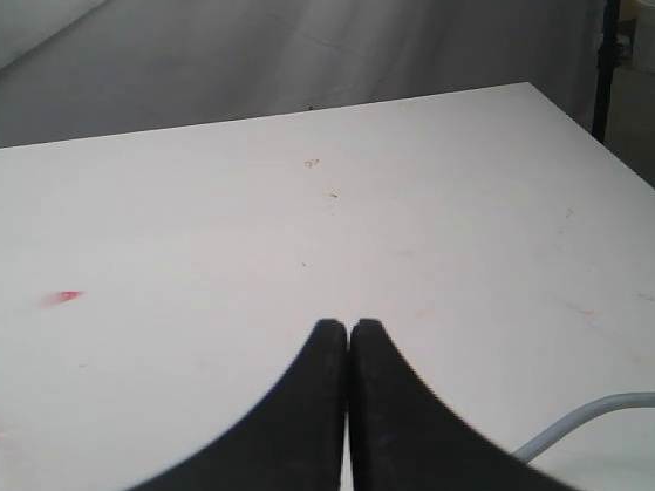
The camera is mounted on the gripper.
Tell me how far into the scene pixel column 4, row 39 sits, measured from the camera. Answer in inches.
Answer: 33.1in
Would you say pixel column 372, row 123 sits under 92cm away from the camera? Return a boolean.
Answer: true
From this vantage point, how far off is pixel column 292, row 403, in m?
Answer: 0.082m
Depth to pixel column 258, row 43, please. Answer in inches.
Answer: 35.7in
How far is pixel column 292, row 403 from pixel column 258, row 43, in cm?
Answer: 89.8cm
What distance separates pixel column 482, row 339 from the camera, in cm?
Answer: 35.8cm
